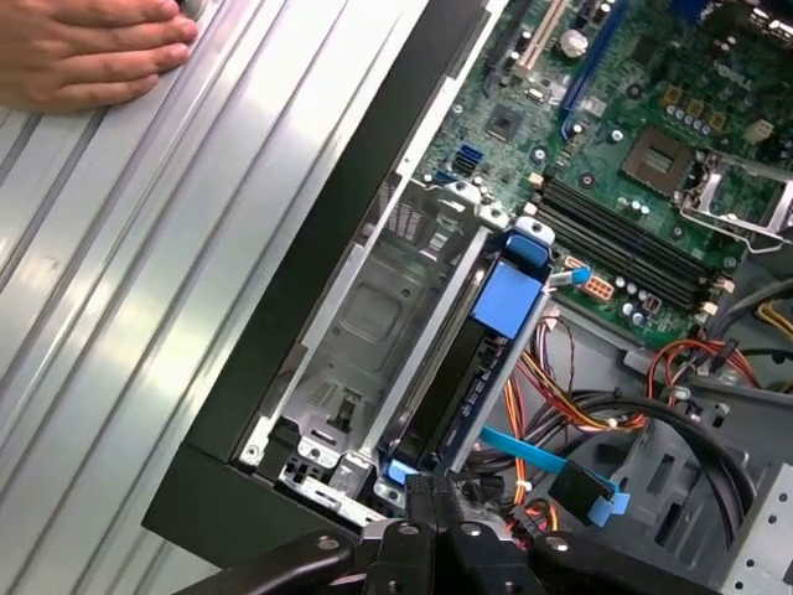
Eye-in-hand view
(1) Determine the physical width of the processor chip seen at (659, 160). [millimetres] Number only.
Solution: 42
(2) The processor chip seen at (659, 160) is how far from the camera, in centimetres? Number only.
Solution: 34.9
